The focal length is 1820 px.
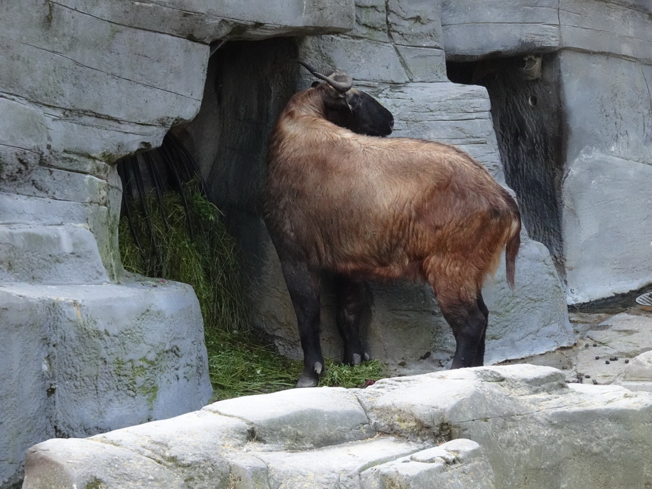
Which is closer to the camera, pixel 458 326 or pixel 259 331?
pixel 458 326

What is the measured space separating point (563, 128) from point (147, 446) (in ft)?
33.2

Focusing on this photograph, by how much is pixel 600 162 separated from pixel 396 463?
32.3ft

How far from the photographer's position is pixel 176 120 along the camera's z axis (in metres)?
10.2

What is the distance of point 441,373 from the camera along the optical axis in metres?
7.16

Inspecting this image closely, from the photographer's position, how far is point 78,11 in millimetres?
9133

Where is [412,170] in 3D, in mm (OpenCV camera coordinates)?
(494, -425, 10398)

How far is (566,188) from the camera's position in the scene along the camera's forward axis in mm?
15094

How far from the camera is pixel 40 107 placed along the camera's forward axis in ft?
29.4

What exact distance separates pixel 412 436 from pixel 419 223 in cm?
409

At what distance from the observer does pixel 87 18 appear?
30.2ft

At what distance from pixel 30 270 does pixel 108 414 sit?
755 mm

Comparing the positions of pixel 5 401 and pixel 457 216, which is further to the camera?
pixel 457 216

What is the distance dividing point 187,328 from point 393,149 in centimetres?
184

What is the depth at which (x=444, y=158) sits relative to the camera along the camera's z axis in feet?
34.0

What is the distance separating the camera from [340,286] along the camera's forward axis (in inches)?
459

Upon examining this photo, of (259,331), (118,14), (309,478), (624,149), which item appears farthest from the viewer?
(624,149)

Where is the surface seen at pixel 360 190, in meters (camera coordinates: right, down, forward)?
(0.20, -0.32, 10.55)

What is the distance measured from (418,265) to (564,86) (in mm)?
4940

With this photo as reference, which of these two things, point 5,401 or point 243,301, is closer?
point 5,401

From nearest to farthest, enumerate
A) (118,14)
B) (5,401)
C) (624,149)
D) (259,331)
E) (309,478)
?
(309,478)
(5,401)
(118,14)
(259,331)
(624,149)

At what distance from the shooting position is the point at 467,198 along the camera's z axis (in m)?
10.1

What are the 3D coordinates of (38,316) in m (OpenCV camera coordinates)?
(-1.23, 0.31, 7.77)
